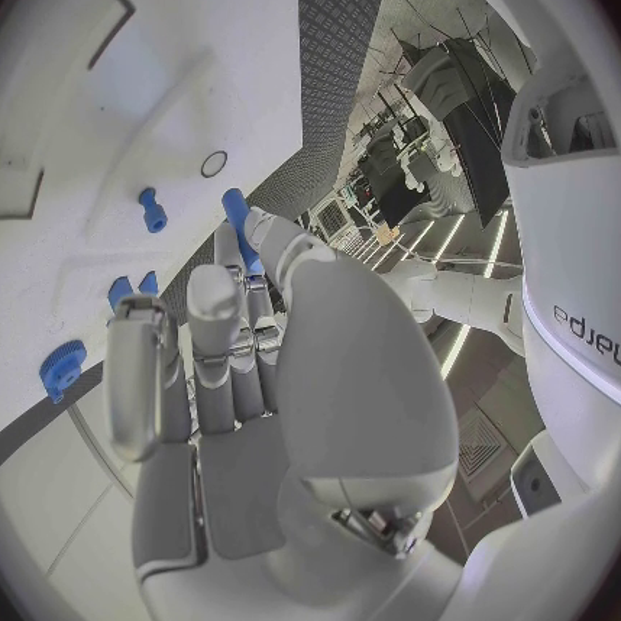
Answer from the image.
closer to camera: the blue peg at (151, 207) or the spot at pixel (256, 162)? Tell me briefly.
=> It's the blue peg at (151, 207).
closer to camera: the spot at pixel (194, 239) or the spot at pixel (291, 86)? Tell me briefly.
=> It's the spot at pixel (291, 86).
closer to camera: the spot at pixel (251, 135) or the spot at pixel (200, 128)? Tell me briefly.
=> It's the spot at pixel (200, 128).
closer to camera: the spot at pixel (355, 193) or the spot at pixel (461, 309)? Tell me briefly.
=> It's the spot at pixel (461, 309).
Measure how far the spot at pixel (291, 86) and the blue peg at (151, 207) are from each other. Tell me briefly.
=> 0.124 m
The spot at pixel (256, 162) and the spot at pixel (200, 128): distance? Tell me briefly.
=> Roughly 0.092 m.
